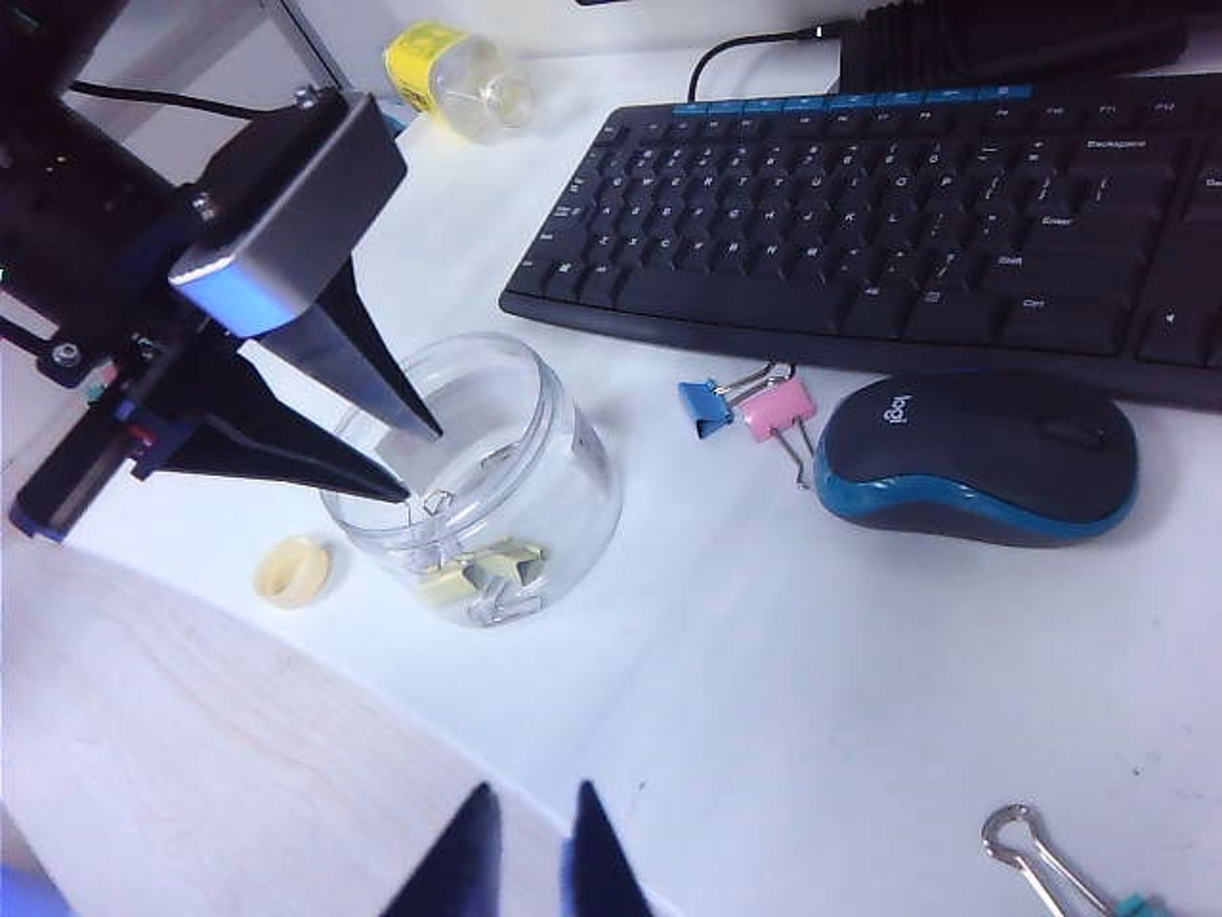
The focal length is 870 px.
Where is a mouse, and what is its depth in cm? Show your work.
Pixel: (1003, 457)
Edge pixels: (976, 371), (976, 539)
Apparent size = 539 − 371 = 168 px
Actual size ≈ 5.5 cm
Distance = focal length × actual size / apparent size = 870 × 5.5 / 168 = 28.5 cm
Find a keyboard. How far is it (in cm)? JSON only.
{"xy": [990, 228], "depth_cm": 32.9}
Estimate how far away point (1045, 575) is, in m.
0.267
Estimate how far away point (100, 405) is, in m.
0.260
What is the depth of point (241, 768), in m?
0.432
